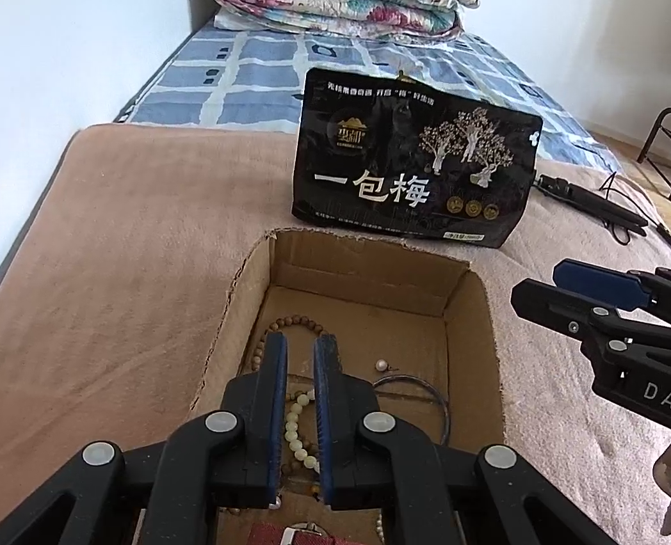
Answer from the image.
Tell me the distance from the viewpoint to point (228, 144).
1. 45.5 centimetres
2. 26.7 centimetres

1. 45.5 centimetres

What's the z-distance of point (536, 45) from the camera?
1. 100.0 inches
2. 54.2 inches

2. 54.2 inches

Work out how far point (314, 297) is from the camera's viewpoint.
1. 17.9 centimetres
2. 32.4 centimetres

2. 32.4 centimetres

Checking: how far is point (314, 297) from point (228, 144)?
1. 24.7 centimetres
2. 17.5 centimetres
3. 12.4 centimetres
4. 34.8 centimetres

1. 24.7 centimetres

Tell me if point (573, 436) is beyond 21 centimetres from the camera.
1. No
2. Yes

2. Yes

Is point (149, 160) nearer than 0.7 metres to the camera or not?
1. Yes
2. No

1. Yes

